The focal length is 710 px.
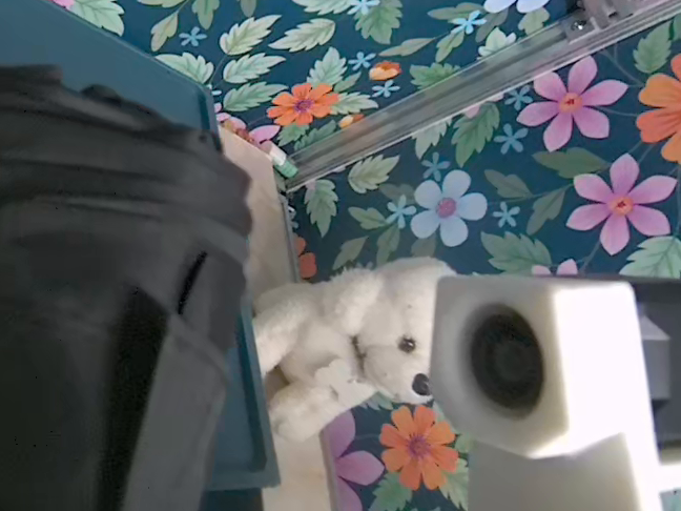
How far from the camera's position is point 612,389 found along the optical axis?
0.459 feet

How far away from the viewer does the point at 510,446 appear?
0.145 metres

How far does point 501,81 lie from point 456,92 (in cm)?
5.0

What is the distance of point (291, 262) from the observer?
97.1cm

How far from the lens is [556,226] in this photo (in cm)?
87.5

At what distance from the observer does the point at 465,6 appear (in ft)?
2.782

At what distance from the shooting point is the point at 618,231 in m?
0.848

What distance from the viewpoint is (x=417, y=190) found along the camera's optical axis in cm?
95.2

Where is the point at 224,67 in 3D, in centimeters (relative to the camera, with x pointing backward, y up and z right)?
(-81.4, 20.5, -13.8)

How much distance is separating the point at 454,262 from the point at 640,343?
2.540 feet

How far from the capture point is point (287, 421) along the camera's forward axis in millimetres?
764

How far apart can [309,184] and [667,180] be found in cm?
40.1

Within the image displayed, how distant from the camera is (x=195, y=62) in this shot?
0.788 m

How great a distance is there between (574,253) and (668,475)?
739 millimetres

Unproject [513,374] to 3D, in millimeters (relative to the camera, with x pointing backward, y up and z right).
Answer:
(-144, -20, 28)

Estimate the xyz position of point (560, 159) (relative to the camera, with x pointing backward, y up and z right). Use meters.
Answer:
(-0.886, 0.102, 0.224)
